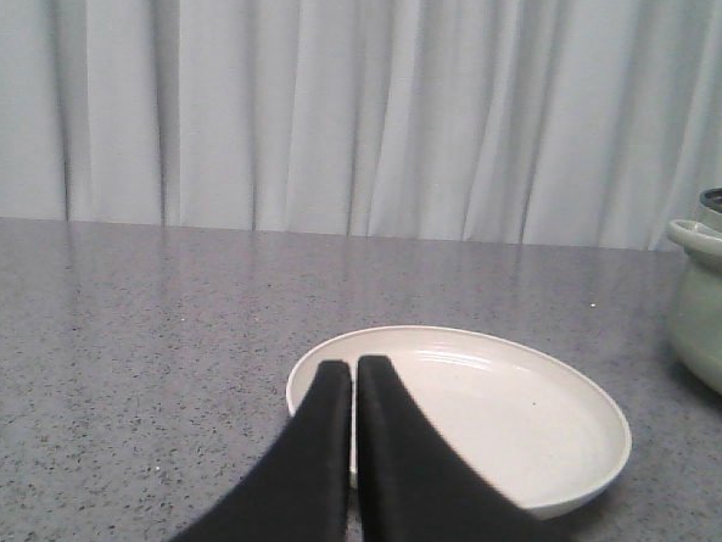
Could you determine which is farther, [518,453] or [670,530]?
[518,453]

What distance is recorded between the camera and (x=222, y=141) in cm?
76.6

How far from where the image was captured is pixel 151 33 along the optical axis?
72.4 cm

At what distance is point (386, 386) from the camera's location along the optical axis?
103 millimetres

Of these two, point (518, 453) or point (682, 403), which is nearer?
point (518, 453)

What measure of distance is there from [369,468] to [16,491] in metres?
0.285

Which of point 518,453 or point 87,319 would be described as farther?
point 87,319

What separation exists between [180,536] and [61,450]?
12.34 inches

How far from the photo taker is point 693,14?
766 mm

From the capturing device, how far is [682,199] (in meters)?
0.834

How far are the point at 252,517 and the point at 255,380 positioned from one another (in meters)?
0.360

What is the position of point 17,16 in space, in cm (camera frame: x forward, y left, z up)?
(70.8, 41.1, 30.5)

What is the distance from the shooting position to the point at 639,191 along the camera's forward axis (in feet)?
2.752

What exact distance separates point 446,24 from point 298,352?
0.497m

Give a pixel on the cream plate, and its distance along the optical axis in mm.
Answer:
[499, 406], 394 mm

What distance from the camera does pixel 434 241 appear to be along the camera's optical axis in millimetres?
809

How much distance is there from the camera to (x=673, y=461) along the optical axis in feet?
1.200

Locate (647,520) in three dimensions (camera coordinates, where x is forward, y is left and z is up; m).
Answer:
(0.314, -0.144, -0.126)
